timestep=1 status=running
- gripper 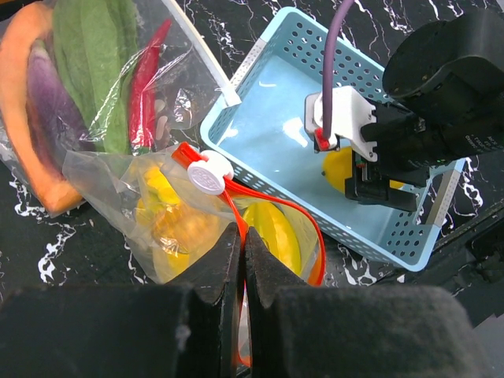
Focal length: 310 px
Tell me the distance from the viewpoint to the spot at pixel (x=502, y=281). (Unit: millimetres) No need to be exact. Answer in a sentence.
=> By my estimate, the spot at pixel (x=502, y=281) is 461 millimeters from the camera.
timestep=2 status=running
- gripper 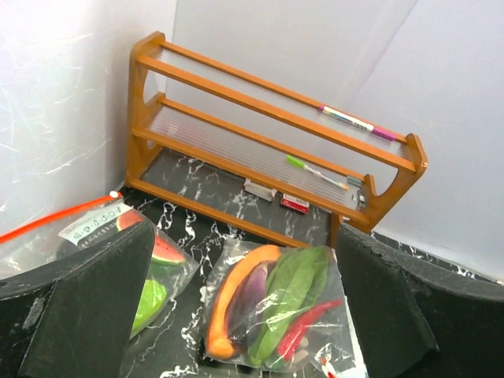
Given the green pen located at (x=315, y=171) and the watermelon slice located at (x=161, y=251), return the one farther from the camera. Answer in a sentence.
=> Between the green pen located at (x=315, y=171) and the watermelon slice located at (x=161, y=251), the object deeper in the scene is the green pen.
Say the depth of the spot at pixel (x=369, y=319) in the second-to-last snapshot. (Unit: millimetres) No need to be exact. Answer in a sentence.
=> From the lens, the spot at pixel (x=369, y=319) in the second-to-last snapshot is about 31 millimeters away.
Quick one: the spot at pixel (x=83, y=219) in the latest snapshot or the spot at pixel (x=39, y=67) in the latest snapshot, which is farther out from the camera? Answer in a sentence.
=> Out of the spot at pixel (x=39, y=67) in the latest snapshot and the spot at pixel (x=83, y=219) in the latest snapshot, the one further from the camera is the spot at pixel (x=83, y=219) in the latest snapshot.
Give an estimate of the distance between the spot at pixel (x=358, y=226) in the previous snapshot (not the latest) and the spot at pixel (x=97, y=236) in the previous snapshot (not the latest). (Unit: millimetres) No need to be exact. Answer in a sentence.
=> distance from the spot at pixel (x=358, y=226) in the previous snapshot (not the latest) to the spot at pixel (x=97, y=236) in the previous snapshot (not the latest) is roughly 334 millimeters
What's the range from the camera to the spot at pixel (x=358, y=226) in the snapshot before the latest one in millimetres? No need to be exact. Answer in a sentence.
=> The spot at pixel (x=358, y=226) in the snapshot before the latest one has a depth from the camera of 426 millimeters.
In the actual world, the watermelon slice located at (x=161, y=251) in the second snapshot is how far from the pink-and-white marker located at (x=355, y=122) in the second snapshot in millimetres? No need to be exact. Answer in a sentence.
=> As the crow flies, the watermelon slice located at (x=161, y=251) in the second snapshot to the pink-and-white marker located at (x=355, y=122) in the second snapshot is 395 millimeters.
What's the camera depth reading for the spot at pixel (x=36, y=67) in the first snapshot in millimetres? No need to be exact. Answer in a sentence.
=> The distance from the camera to the spot at pixel (x=36, y=67) in the first snapshot is 327 millimeters.
